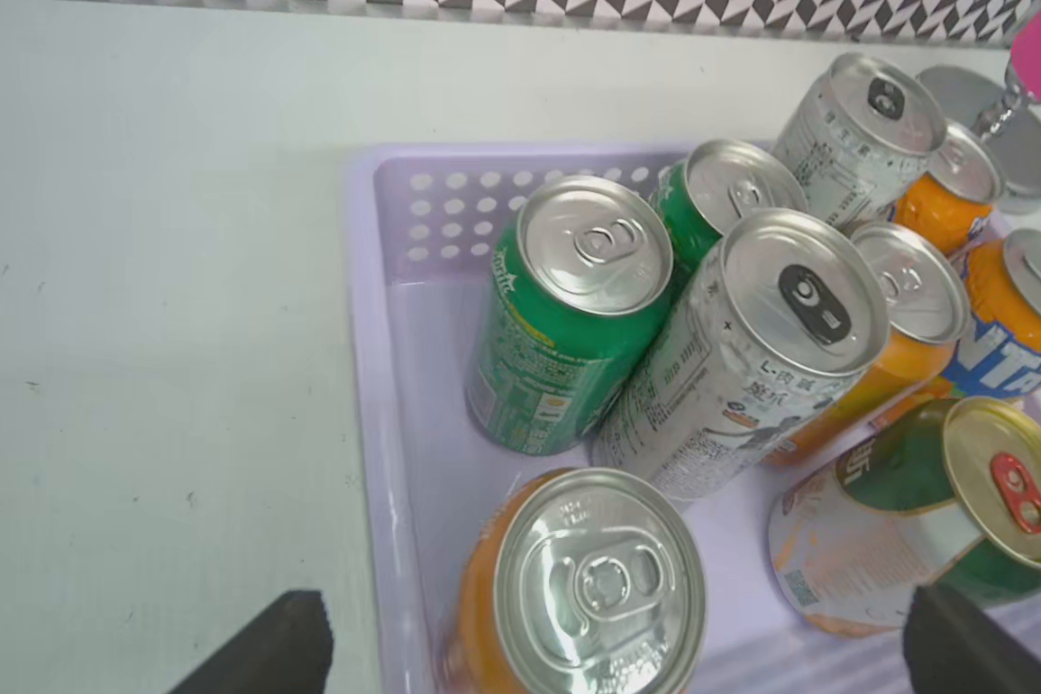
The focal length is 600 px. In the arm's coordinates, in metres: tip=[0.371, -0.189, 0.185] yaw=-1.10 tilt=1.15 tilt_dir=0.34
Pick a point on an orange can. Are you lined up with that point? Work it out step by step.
Orange can: at (580, 590)
Going straight down, the gripper lands at: (518, 660)
Error right in the image ≈ 0.014 m
Error up in the image ≈ 0.014 m
Image right, in the arm's axes = (cos(yaw), sin(yaw)) = (cos(-1.10), sin(-1.10)) = (0.454, -0.891)
Image up, in the arm's axes = (-sin(yaw), cos(yaw)) = (0.891, 0.454)
Move = error right × image right + error up × image up = 0.014 × (0.454, -0.891) + 0.014 × (0.891, 0.454) = (0.019, -0.006) m
Target = tip + move = (0.371, -0.189) + (0.019, -0.006) = (0.390, -0.195) m
Distance to move = √(0.019² + (-0.006)²) = 0.01992 m
Lined up (within 0.02 m)? 0.01992 < 0.02, so yes
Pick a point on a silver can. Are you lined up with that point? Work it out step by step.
Silver can: at (773, 335)
Going straight down, the gripper lands at: (518, 660)
Error right in the image ≈ 0.064 m
Error up in the image ≈ 0.075 m
Image right, in the arm's axes = (cos(yaw), sin(yaw)) = (cos(-1.10), sin(-1.10)) = (0.454, -0.891)
Image up, in the arm's axes = (-sin(yaw), cos(yaw)) = (0.891, 0.454)
Move = error right × image right + error up × image up = 0.064 × (0.454, -0.891) + 0.075 × (0.891, 0.454) = (0.096, -0.023) m
Target = tip + move = (0.371, -0.189) + (0.096, -0.023) = (0.467, -0.212) m
Distance to move = √(0.096² + (-0.023)²) = 0.099 m
Lined up (within 0.02 m)? 0.099 ≥ 0.02, so no
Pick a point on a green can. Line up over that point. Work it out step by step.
Green can: at (575, 316)
Going straight down, the gripper lands at: (518, 660)
Error right in the image ≈ 0.011 m
Error up in the image ≈ 0.088 m
Image right, in the arm's axes = (cos(yaw), sin(yaw)) = (cos(-1.10), sin(-1.10)) = (0.454, -0.891)
Image up, in the arm's axes = (-sin(yaw), cos(yaw)) = (0.891, 0.454)
Move = error right × image right + error up × image up = 0.011 × (0.454, -0.891) + 0.088 × (0.891, 0.454) = (0.083, 0.030) m
Target = tip + move = (0.371, -0.189) + (0.083, 0.030) = (0.454, -0.159) m
Distance to move = √(0.083² + 0.030²) = 0.088 m
Already lined up (within 0.02 m)? 0.088 ≥ 0.02, so no
